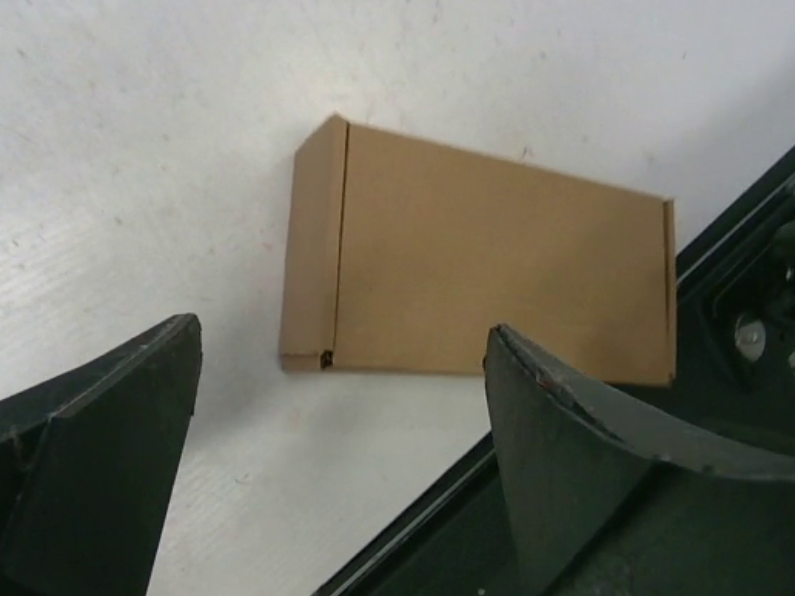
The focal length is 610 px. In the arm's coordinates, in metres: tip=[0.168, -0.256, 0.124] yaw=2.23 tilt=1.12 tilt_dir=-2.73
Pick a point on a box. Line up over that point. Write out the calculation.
Box: pixel (422, 242)
Where the gripper would land: (231, 347)
Offset right in the picture ≈ 0.060 m
Offset up in the picture ≈ 0.040 m
Picture right, in the arm's axes = (cos(yaw), sin(yaw)) = (cos(2.23), sin(2.23)) = (-0.612, 0.790)
Picture up, in the arm's axes = (-sin(yaw), cos(yaw)) = (-0.790, -0.612)
Move = offset right × picture right + offset up × picture up = 0.060 × (-0.612, 0.790) + 0.040 × (-0.790, -0.612) = (-0.068, 0.023) m
Goal = tip + move = (0.168, -0.256) + (-0.068, 0.023) = (0.100, -0.233) m
Length of the move = √((-0.068)² + 0.023²) = 0.072 m
Lined up before the move (within 0.02 m)? 0.072 ≥ 0.02, so no
